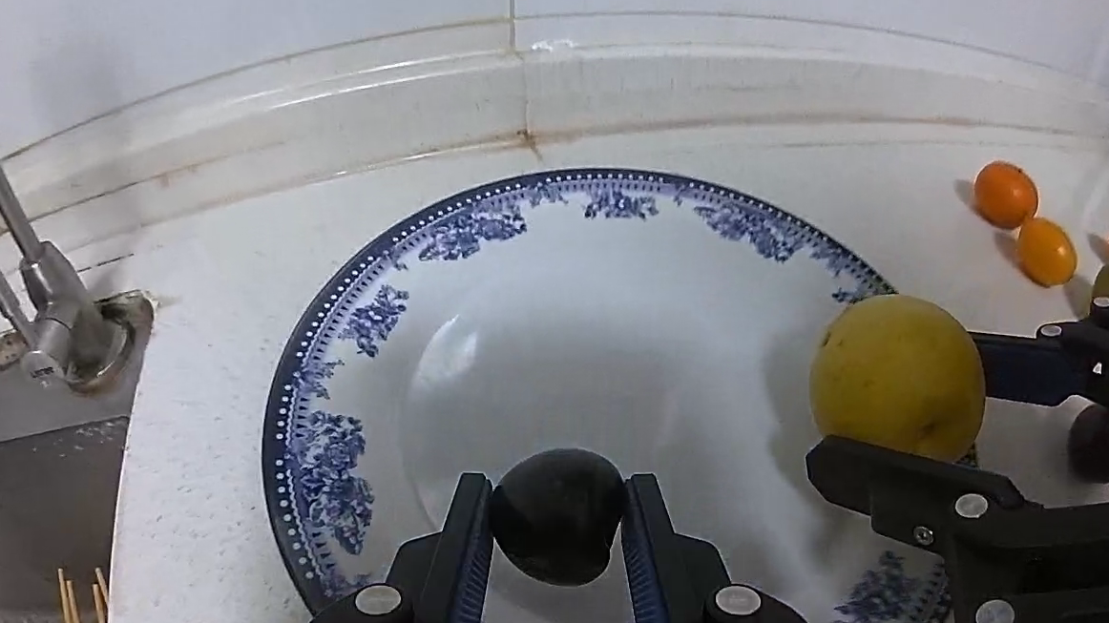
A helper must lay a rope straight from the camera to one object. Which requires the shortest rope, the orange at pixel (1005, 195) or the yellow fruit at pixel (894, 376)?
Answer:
the yellow fruit
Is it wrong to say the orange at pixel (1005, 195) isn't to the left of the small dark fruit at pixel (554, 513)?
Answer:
no
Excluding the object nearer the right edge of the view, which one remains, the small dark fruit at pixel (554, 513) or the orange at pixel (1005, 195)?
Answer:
the small dark fruit
